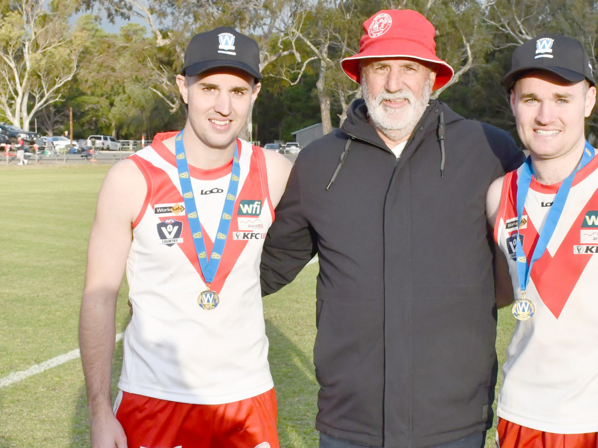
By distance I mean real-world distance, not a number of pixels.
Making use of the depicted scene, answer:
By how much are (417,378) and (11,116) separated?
68489 millimetres

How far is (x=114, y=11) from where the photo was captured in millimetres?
50587

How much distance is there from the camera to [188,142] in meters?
3.05

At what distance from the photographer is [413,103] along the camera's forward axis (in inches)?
115

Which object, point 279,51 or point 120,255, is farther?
point 279,51

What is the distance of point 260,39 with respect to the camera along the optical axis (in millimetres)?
46329

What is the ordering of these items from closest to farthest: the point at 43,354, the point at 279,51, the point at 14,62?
the point at 43,354
the point at 279,51
the point at 14,62

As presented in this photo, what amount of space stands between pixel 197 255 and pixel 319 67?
49.0 meters

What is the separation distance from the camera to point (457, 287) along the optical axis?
2804mm

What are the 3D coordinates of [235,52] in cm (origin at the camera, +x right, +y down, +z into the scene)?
(-22, -60, 297)

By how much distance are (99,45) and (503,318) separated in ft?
165

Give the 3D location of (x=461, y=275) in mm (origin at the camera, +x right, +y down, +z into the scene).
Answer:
(556, 177, 2814)

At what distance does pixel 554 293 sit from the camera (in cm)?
257

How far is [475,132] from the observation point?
3.02 m

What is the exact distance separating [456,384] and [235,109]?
1.24m

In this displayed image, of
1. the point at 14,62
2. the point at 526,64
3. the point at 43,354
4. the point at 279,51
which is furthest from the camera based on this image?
the point at 14,62

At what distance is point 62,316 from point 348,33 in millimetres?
39595

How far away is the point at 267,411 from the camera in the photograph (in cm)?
294

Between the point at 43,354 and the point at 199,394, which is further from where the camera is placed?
the point at 43,354

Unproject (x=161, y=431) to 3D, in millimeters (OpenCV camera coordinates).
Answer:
(-458, 701, 2867)

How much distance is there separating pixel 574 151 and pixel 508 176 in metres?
0.27

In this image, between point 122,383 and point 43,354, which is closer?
point 122,383

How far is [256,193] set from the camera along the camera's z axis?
3.05m
